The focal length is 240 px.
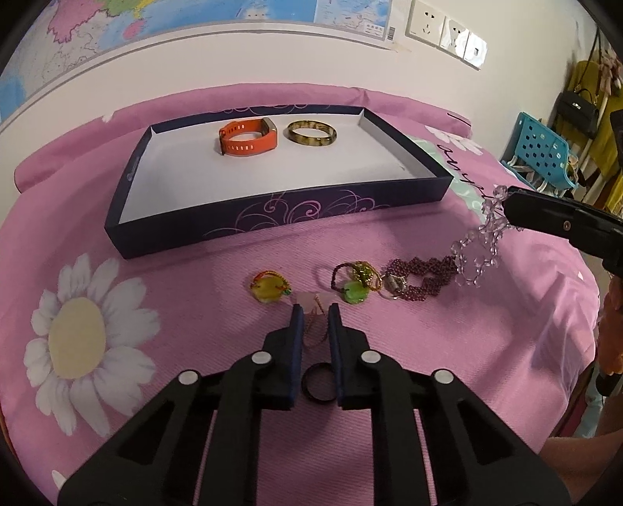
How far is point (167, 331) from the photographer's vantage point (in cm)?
11.0

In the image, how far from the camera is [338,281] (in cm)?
14.8

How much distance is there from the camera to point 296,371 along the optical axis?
3.01 inches

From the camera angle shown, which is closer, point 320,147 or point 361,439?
point 361,439

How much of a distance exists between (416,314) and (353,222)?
0.275 feet

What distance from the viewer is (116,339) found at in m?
0.097

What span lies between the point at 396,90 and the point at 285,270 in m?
0.446

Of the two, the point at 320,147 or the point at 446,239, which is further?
the point at 320,147

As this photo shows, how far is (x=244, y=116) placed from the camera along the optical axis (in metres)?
0.256

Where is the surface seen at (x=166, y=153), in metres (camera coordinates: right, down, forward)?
(-0.164, -0.109, 0.213)

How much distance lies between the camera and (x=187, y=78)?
0.837 ft

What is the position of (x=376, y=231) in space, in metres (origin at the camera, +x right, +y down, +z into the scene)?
(0.048, -0.015, 0.180)

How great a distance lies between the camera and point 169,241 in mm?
139

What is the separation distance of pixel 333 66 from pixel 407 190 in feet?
0.966

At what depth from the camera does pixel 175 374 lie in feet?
0.314

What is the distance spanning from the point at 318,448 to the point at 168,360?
0.288ft

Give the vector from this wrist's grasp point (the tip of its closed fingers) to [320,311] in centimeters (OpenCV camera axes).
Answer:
(0.4, -0.1, 0.2)

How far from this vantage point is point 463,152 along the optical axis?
1.149ft

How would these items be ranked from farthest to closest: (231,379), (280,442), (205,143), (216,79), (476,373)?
1. (216,79)
2. (205,143)
3. (476,373)
4. (280,442)
5. (231,379)

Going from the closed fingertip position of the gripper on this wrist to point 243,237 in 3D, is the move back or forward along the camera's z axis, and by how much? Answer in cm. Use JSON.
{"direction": "forward", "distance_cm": 2.9}

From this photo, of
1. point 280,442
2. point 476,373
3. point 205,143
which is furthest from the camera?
point 205,143

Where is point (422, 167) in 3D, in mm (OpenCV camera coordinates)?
(123, -94, 239)

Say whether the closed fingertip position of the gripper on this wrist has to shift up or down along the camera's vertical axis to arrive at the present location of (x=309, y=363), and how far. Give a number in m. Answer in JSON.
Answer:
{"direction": "down", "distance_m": 0.023}

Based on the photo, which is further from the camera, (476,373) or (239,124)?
(239,124)

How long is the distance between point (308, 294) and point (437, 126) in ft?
1.709

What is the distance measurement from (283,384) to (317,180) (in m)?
0.181

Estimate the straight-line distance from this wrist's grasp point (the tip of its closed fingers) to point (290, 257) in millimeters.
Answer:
42
